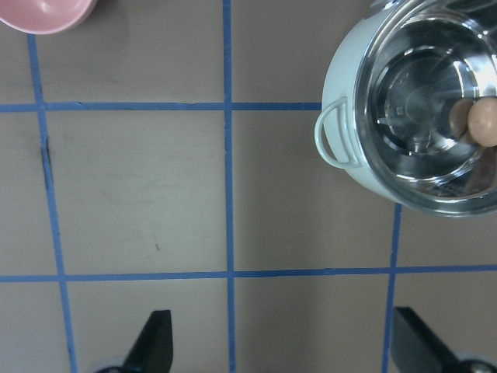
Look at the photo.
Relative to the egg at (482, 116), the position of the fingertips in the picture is lower.
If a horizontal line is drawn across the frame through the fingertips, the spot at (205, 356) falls below it.
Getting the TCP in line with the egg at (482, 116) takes 26.5 cm to the right and 11.4 cm up.
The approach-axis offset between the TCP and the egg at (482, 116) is 28.0 cm.
